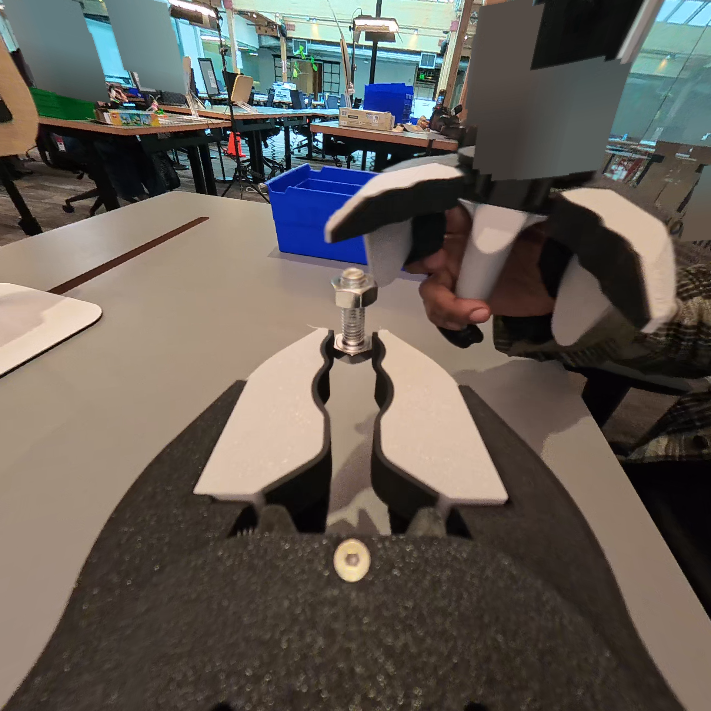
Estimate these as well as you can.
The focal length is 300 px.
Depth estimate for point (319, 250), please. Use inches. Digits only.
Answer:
19.1
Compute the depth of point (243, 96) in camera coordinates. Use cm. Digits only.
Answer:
294.1
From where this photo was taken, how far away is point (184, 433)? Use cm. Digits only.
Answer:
7.6
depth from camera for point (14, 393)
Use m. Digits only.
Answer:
0.238
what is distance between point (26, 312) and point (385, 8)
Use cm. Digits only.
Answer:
729.3
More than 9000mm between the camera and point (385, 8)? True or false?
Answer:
false
